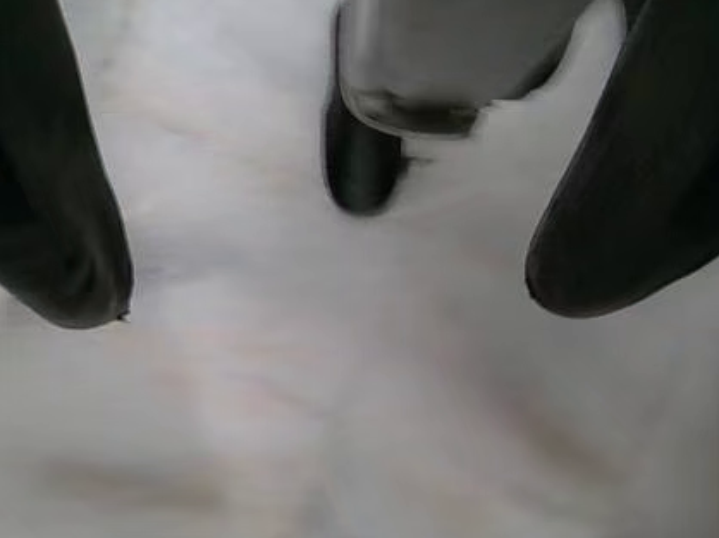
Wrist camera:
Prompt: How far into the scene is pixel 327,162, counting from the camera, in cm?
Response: 61cm

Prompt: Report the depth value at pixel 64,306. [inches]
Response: 3in

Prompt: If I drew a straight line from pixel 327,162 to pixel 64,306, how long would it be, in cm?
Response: 53cm

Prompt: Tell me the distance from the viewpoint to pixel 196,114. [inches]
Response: 24in

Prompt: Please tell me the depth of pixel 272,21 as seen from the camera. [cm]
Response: 62cm

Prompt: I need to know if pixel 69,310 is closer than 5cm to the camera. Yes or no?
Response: No

